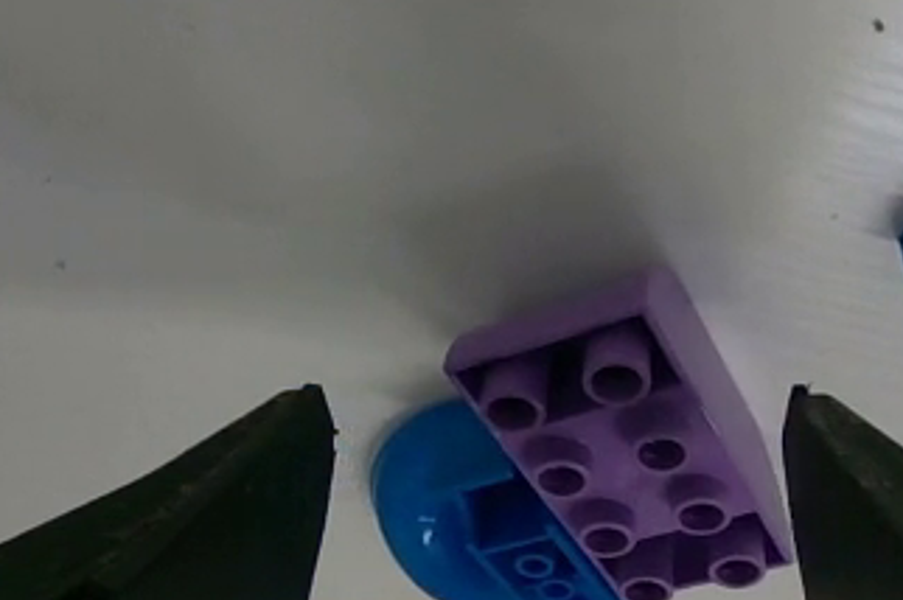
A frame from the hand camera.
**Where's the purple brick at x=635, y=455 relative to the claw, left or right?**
Right.

